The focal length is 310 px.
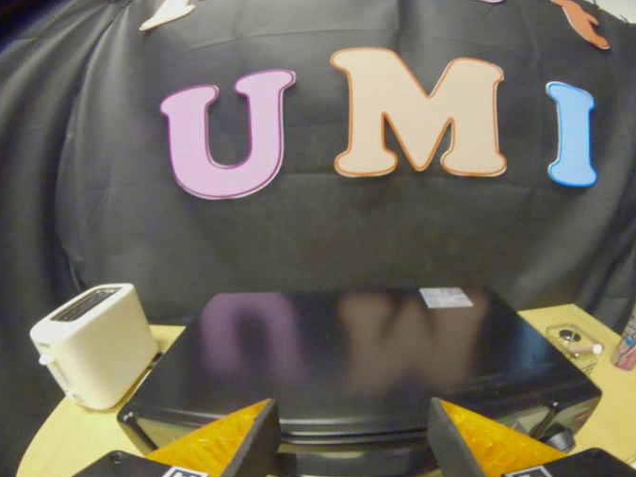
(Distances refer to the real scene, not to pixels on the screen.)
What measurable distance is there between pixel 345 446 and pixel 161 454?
10.0 cm

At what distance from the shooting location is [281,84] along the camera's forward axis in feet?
1.734

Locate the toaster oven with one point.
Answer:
[356, 365]

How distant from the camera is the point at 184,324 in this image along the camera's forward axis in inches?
26.69

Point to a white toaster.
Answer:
(94, 343)

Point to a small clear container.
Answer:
(575, 344)

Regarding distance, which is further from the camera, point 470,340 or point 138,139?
point 138,139

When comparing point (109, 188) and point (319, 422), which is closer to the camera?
point (319, 422)

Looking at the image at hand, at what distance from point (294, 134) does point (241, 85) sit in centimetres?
17.0

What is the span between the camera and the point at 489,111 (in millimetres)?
509

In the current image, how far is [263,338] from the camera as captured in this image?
242mm

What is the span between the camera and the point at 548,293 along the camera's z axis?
60.1cm

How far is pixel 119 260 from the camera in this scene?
2.120 ft

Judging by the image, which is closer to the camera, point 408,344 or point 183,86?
point 408,344

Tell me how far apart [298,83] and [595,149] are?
708 mm

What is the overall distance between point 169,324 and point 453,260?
689 mm

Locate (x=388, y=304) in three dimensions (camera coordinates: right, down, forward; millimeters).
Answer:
(71, 75, 299)

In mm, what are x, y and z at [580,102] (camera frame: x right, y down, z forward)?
(600, -427, 471)

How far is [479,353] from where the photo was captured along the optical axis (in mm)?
194

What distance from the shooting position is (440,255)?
59.8 cm
